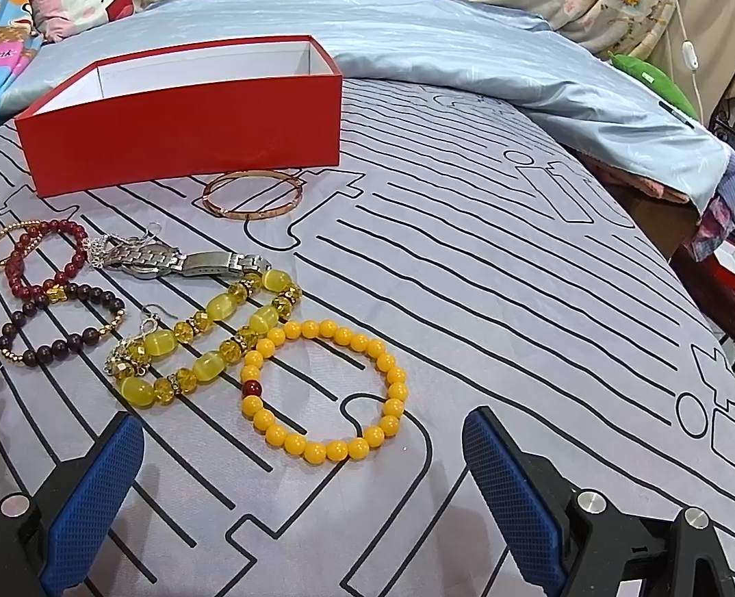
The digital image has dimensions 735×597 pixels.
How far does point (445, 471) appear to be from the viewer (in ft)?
0.45

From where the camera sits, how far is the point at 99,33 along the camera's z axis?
24.43 inches

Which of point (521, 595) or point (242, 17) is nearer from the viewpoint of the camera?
point (521, 595)

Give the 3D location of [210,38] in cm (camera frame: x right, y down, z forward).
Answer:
(-21.0, -37.4, 49.3)

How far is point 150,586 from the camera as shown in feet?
0.31

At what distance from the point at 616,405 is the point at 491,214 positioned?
13.8 cm

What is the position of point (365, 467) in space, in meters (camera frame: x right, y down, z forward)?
(0.001, 0.057, 0.136)

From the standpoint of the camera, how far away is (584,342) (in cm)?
18.5

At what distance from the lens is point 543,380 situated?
168 mm

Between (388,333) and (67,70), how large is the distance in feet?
1.86

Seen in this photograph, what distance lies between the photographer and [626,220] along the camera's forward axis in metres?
0.28

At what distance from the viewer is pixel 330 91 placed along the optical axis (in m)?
0.24

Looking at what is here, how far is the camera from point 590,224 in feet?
0.86

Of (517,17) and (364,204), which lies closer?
(364,204)

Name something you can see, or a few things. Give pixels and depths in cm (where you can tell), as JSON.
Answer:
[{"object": "silver watch", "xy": [171, 262], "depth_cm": 19.3}, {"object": "yellow glass bead bracelet", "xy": [206, 345]}, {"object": "orange bead bracelet", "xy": [326, 392]}, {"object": "open red box", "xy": [185, 131], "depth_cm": 24.1}, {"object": "light blue sheet", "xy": [405, 40], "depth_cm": 54.2}, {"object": "rose-gold bangle", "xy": [252, 194]}]

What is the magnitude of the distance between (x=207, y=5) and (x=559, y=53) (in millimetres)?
860

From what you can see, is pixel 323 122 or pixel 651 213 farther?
pixel 651 213

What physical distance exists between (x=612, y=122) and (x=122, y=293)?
59.7cm
